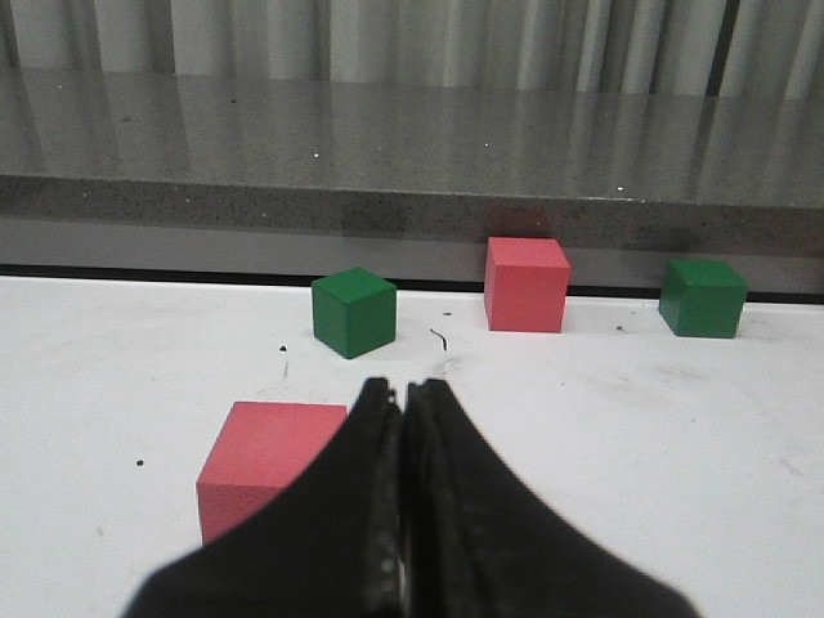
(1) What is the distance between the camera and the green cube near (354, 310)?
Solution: about 0.464m
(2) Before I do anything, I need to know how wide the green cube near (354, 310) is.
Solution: about 0.064m
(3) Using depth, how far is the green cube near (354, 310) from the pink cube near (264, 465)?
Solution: about 0.189m
